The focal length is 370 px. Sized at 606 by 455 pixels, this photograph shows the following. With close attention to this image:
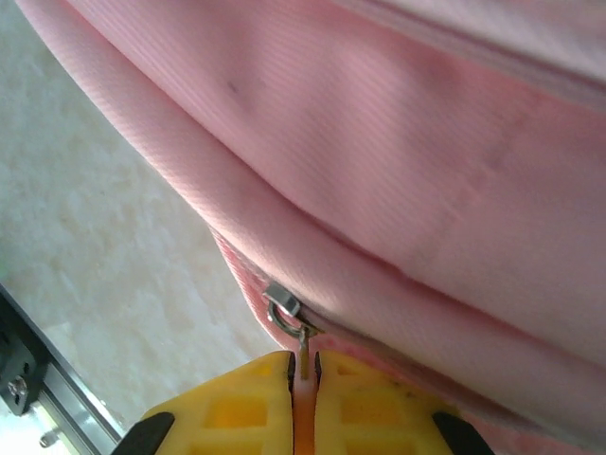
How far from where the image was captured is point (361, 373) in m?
0.078

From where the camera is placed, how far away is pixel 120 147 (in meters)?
0.227

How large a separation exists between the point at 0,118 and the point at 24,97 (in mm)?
37

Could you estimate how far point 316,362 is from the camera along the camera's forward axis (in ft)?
0.276

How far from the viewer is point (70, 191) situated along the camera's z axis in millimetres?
254

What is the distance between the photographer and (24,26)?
0.854 feet

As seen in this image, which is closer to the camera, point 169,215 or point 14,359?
point 169,215

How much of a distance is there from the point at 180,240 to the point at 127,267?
51 mm

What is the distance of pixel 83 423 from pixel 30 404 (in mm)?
64

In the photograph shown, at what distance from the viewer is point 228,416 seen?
0.071 metres

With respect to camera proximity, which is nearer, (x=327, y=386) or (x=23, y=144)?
(x=327, y=386)

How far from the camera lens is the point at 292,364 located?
8.3cm

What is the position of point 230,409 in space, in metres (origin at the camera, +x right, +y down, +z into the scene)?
(-0.014, 0.034, 0.071)

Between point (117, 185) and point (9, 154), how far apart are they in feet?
0.419

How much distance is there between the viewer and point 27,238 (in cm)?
28.5

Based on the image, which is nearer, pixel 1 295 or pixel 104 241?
pixel 104 241

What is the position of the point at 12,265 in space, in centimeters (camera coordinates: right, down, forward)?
(-23.6, 2.8, 29.9)
